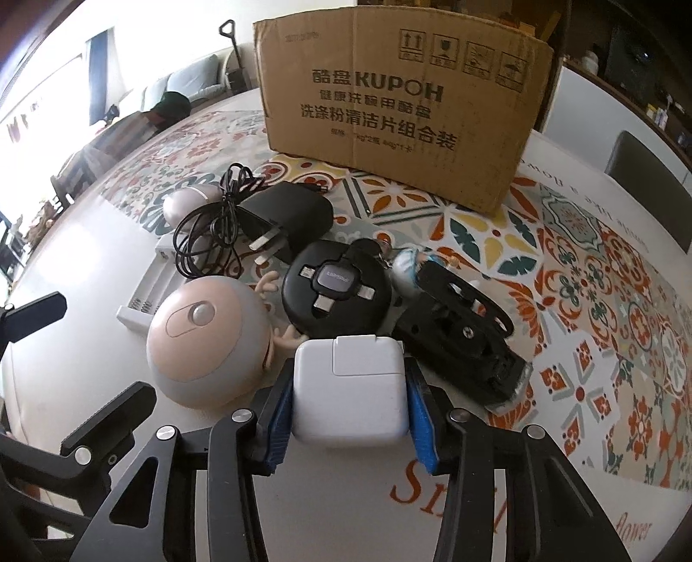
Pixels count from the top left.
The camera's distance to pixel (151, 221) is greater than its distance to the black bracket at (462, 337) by 9.0 cm.
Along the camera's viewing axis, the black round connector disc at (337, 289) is 12.0 cm out.
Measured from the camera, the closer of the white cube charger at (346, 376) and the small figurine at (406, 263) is the white cube charger.
